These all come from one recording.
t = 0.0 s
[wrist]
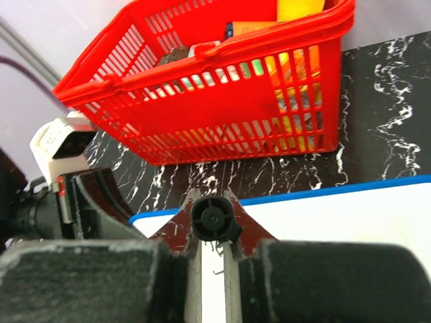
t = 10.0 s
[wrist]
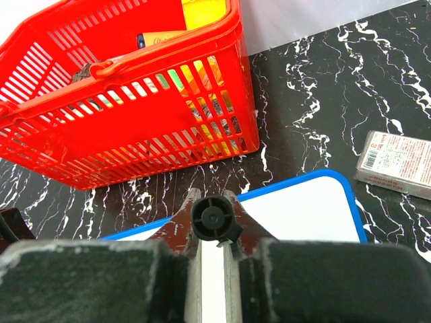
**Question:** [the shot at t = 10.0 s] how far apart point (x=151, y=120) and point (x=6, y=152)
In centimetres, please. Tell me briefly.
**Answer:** Somewhere around 24.5 centimeters.

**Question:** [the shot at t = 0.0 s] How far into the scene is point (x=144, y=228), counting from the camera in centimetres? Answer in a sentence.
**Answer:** Point (x=144, y=228) sits about 28.1 centimeters away.

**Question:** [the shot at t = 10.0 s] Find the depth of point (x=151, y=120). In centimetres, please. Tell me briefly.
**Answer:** Around 35.0 centimeters.

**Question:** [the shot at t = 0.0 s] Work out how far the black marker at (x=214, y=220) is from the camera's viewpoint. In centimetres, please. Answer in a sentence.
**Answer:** That's 8.5 centimeters.

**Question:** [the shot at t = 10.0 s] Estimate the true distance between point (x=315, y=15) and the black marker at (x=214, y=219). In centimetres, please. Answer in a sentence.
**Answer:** I'd say 58.0 centimeters.

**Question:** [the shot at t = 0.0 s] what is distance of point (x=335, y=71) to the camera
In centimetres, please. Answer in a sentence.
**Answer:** It's roughly 28.5 centimeters from the lens.

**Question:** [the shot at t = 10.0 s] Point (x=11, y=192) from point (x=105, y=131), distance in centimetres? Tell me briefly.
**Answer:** About 46.4 centimeters apart.

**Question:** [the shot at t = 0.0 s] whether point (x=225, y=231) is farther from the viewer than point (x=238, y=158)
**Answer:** No.

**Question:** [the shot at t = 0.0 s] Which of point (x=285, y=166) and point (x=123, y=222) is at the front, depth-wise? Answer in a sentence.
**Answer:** Pretty sure it's point (x=123, y=222).

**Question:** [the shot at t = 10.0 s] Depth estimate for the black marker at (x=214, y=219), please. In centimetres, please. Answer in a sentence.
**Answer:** It's about 8.7 centimeters away.

